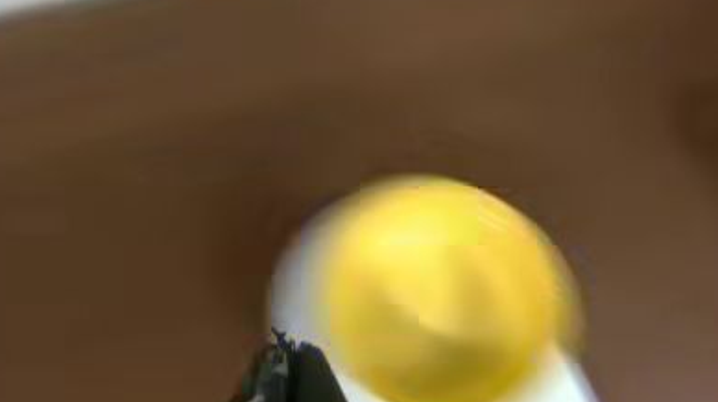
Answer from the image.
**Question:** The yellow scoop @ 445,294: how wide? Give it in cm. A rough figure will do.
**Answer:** 12

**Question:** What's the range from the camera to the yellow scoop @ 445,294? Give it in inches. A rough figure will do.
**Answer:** 13

